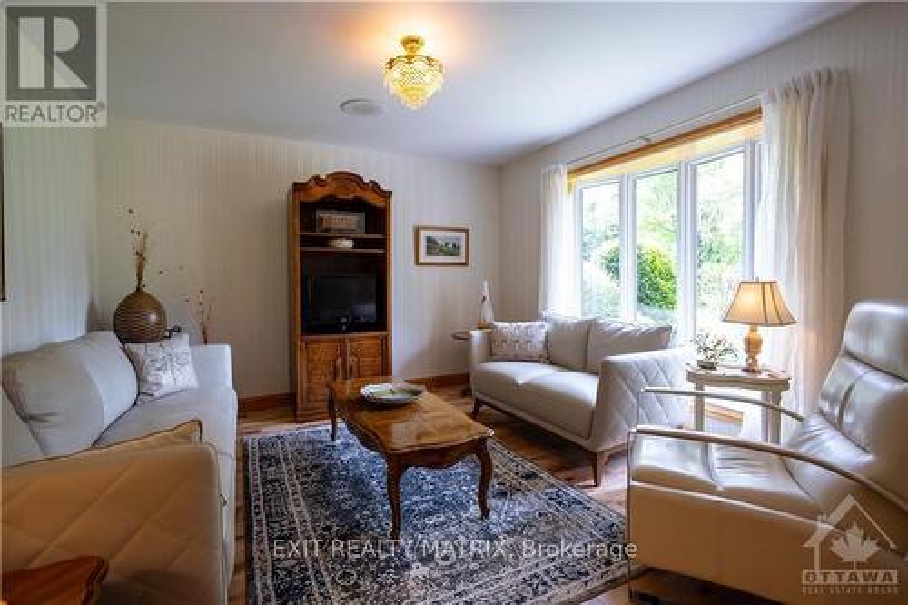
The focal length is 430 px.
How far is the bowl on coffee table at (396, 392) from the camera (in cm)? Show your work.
Edge pixels: (359, 393), (424, 391)
True span ≈ 38.3 cm
Apparent span = √((424 − 359)² + (393 − 391)²) = 65 px
Depth = focal length × true span / apparent span = 430 × 38.3 / 65 = 253.4 cm
